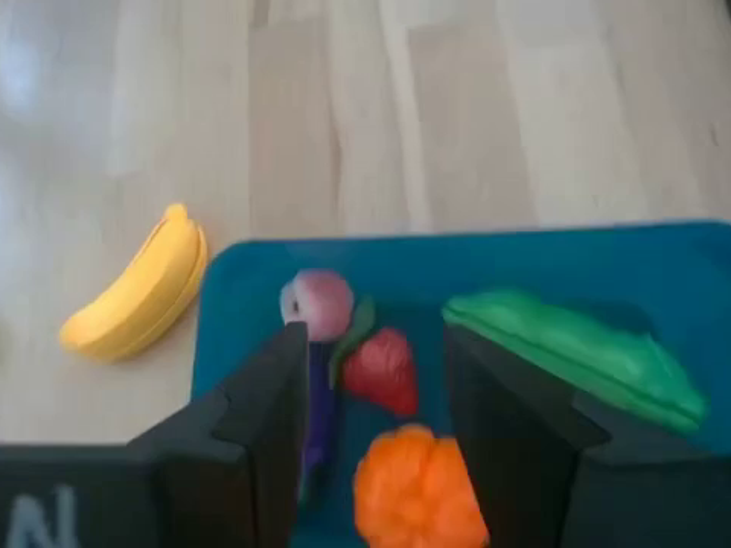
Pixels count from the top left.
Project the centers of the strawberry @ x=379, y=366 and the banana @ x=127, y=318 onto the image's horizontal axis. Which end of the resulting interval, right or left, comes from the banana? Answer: Left
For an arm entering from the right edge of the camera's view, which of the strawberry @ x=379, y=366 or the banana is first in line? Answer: The strawberry
